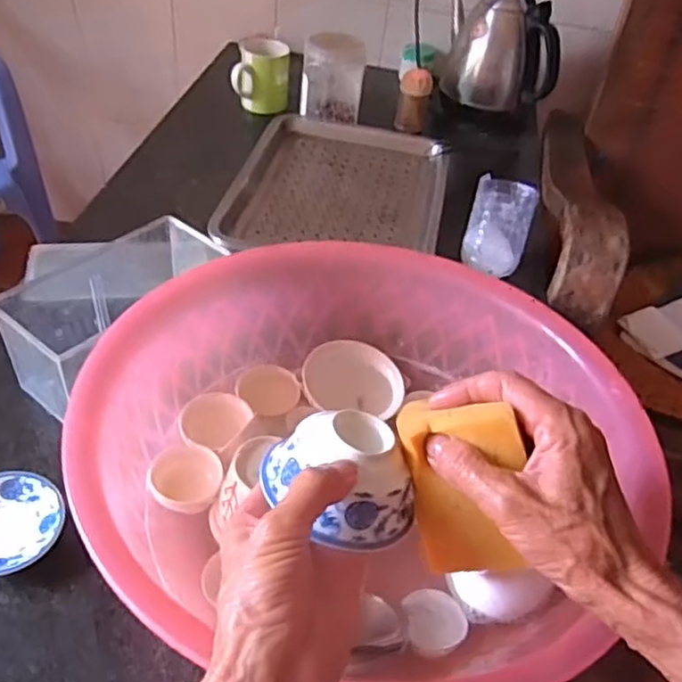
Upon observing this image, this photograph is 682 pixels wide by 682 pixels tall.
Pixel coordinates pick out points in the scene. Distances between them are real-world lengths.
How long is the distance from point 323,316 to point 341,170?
0.383 meters

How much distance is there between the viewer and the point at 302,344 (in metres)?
0.625

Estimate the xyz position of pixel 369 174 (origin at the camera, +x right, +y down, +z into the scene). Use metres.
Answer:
(0.037, -0.225, 0.938)

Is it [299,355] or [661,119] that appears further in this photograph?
[661,119]

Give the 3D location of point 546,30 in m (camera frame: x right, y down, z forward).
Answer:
(0.307, -0.462, 1.062)

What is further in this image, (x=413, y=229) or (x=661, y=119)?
(x=661, y=119)

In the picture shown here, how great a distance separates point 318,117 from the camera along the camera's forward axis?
104.7 cm

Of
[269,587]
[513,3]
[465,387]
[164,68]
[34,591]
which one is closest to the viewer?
[269,587]

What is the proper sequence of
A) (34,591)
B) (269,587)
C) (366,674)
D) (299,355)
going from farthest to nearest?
(299,355) > (34,591) > (366,674) > (269,587)

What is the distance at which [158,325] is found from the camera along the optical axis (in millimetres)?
511

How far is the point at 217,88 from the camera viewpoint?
1.120 metres

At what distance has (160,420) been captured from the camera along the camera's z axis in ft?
1.748

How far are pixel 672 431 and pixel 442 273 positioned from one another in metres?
0.554

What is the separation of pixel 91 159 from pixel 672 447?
51.92 inches

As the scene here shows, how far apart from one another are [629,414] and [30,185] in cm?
119.3

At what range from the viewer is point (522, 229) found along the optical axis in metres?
0.819

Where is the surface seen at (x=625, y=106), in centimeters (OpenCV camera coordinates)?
(47.2, -38.5, 116.9)

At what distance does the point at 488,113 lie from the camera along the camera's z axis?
1.178 metres

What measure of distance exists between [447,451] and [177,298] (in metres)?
0.278

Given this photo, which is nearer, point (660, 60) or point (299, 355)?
point (299, 355)

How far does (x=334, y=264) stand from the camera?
23.64 inches

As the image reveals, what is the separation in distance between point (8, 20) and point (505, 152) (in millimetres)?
1056

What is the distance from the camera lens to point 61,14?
4.518 ft
